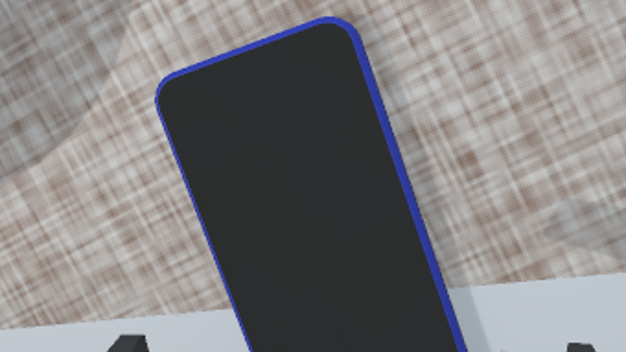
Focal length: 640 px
Checking: how far is the point at [453, 155] from my camera right now (centimetres)? Answer in JSON.
Answer: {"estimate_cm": 20.2}
Checking: how far is the point at [0, 192] from my camera right now (centimetres)? Answer in JSON.
Answer: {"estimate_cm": 24.3}
Checking: how far is the phone @ [323, 247] from my camera right now (centimetres)? Answer in JSON.
Answer: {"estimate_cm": 20.9}
Checking: how far is the point at [210, 113] from my camera right now (centimetres)? Answer in JSON.
Answer: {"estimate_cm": 21.0}
Checking: how far is the point at [126, 262] from my camera right now (centimetres)? Answer in JSON.
Answer: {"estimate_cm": 23.6}
Checking: how far is the point at [175, 233] from my camera right now (centimetres)? Answer in JSON.
Answer: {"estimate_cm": 23.0}
Say the depth of the point at [452, 334]. Measure in centimetres. Answer in JSON.
Answer: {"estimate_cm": 20.4}
